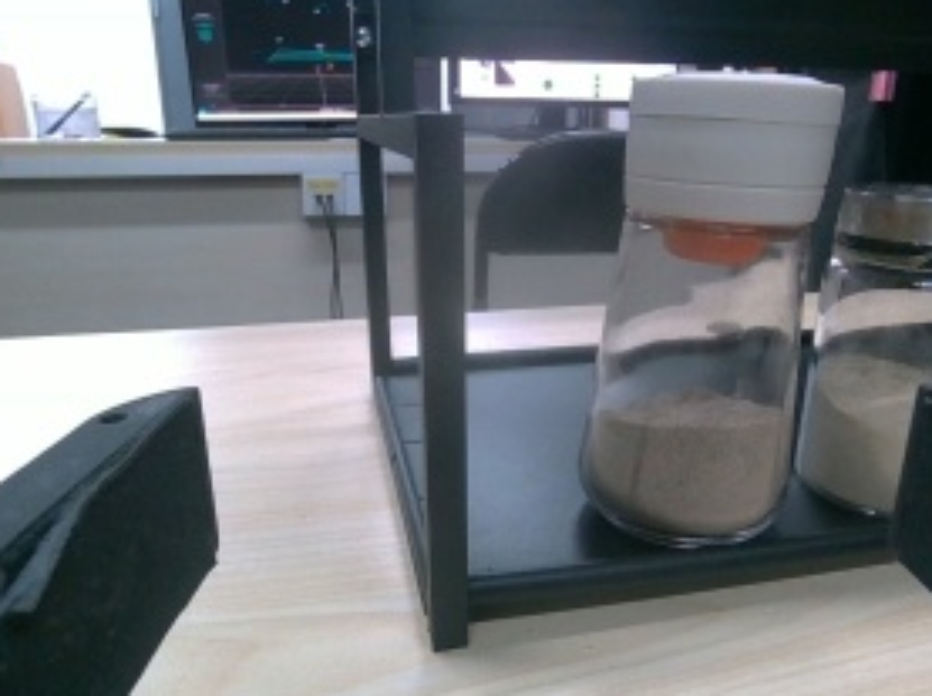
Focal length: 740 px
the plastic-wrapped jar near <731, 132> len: 15 cm
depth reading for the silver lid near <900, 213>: 25 cm
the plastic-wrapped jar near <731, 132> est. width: 6 cm
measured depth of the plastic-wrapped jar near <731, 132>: 19 cm
